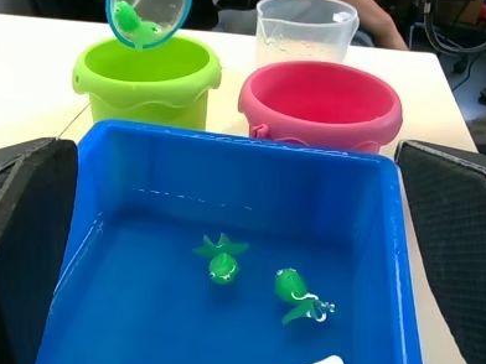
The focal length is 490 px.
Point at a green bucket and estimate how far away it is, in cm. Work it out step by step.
Location: (158, 84)
Endpoints: (73, 73), (217, 85)
Apparent span = √((217 − 73)² + (85 − 73)²) = 144 px
Physical span ≈ 10.7 cm
Depth = focal length × physical span / apparent span = 490 × 10.7 / 144 = 36.4 cm
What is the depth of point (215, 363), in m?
0.253
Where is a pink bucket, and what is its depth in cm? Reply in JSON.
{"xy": [309, 103], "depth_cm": 41.0}
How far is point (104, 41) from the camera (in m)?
0.394
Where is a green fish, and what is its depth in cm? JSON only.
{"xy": [225, 268], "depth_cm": 29.4}
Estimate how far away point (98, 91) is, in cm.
35.0
